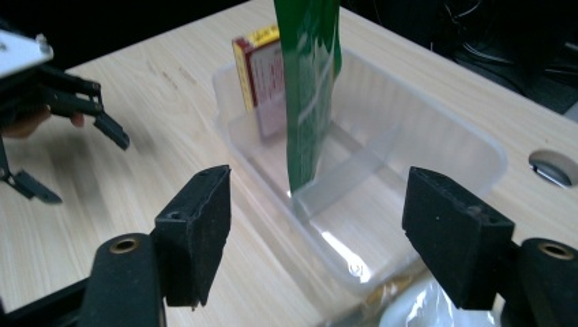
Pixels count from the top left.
Q1. For my depth test, please say which of the point at column 173, row 232 and the point at column 361, row 239 is the farther object.
A1. The point at column 361, row 239

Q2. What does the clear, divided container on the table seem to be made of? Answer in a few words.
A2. Translucent plastic

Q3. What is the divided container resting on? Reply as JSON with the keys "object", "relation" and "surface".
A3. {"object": "divided container", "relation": "on", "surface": "table"}

Q4. The point at column 116, row 221 is how far from the camera? I need it in centimeters.
A4. Approximately 29.6 centimetres

Q5. How much more distant than the green packet at column 310, row 87 is the box at column 263, row 82? I need it in centimeters.
A5. Approximately 9.6 centimetres

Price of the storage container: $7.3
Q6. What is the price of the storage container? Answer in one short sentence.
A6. The storage container costs $7.3.

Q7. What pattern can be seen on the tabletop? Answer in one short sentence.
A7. The tabletop has a pale wood-grain pattern.

Q8. Say which is nearer to the lens: the point at column 44, row 290 or the point at column 520, row 64.
A8. The point at column 44, row 290

